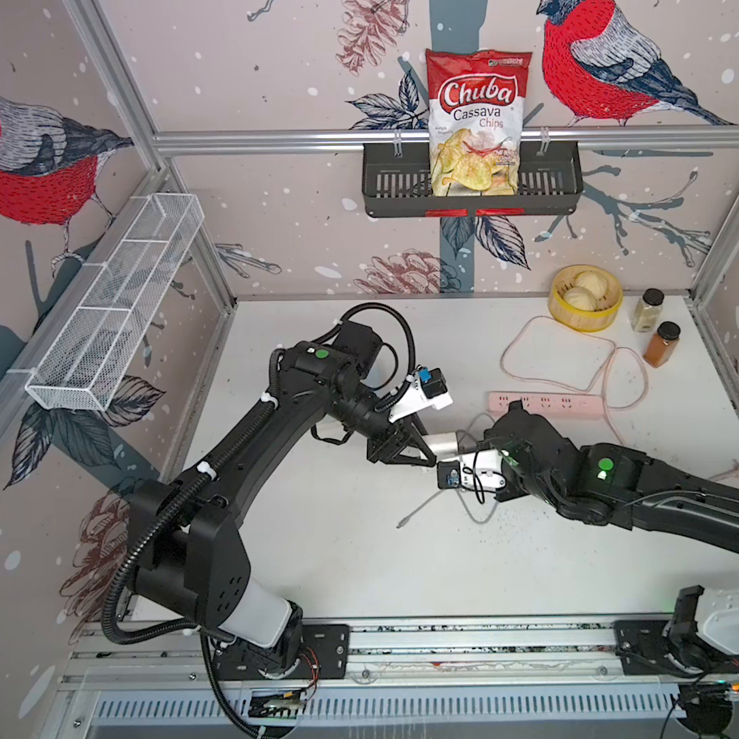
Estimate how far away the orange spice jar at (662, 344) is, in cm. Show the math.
Actual span: about 10.9 cm
Opposite edges: (650, 366), (675, 321)
Span in pixels = sqrt((675 - 650)^2 + (366 - 321)^2) = 51 px
Focal length: about 500 px
Distance from the camera = focal length * actual span / span in pixels = 500 * 10.9 / 51 = 106.9 cm
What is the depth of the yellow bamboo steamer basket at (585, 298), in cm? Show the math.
Actual span: about 17.9 cm
Opposite edges: (548, 298), (622, 298)
Span in pixels = 622 - 548 = 74 px
Distance from the camera = focal length * actual span / span in pixels = 500 * 17.9 / 74 = 120.9 cm
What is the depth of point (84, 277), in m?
0.76
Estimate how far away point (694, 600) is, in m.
0.66
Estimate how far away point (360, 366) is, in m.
0.68
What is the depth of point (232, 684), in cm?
72.7
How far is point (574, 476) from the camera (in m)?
0.57
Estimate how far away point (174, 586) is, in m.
0.44
